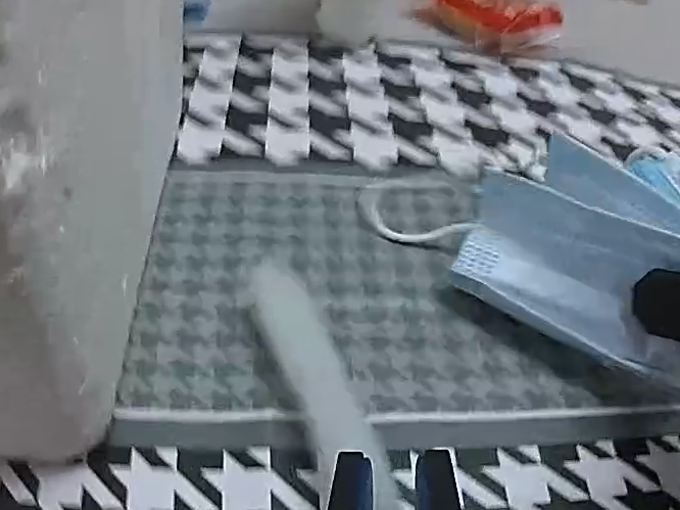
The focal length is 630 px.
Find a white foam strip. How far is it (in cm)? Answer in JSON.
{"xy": [320, 383], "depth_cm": 16.9}
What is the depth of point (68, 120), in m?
0.105
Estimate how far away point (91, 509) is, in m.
0.139
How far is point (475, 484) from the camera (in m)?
0.162
